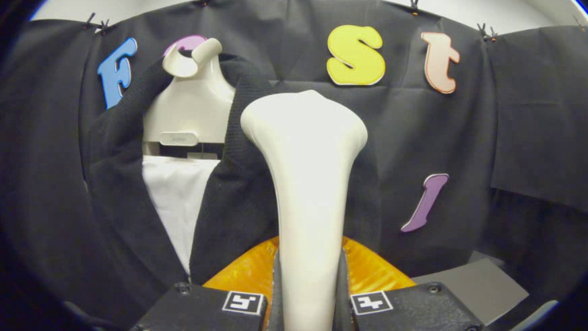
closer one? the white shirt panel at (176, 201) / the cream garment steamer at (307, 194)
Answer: the cream garment steamer
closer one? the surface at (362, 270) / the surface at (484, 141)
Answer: the surface at (362, 270)
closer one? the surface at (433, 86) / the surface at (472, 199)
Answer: the surface at (433, 86)
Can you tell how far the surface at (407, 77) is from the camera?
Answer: around 0.618 m
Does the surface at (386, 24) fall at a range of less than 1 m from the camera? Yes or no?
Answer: yes
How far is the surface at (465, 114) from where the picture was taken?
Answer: around 0.650 m
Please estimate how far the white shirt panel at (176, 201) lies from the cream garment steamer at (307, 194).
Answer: around 0.169 m
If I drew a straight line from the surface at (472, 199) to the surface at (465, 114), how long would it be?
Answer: around 0.421 m
